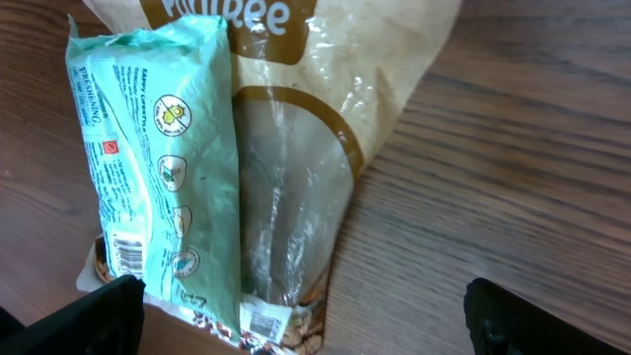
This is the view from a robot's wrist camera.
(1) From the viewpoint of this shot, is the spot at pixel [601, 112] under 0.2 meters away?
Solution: yes
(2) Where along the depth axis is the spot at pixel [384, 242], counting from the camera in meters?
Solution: 0.147 meters
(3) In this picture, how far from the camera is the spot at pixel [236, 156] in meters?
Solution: 0.118 meters
